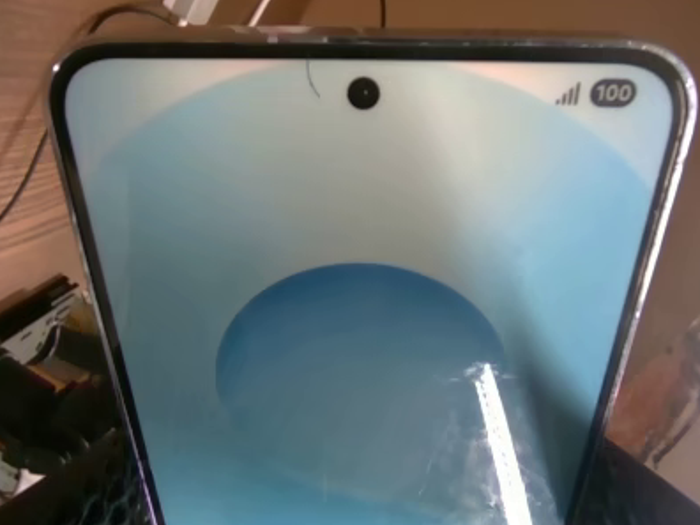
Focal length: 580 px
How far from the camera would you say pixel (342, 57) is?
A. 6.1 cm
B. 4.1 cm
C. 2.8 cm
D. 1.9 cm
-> A. 6.1 cm
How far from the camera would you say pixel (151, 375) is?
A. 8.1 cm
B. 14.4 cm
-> A. 8.1 cm
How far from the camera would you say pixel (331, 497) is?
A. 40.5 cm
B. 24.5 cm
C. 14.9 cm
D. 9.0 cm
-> D. 9.0 cm
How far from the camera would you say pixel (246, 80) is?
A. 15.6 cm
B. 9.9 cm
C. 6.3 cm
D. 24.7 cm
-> C. 6.3 cm
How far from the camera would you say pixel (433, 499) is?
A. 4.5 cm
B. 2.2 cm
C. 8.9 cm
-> C. 8.9 cm
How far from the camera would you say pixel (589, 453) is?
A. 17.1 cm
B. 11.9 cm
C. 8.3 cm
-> C. 8.3 cm
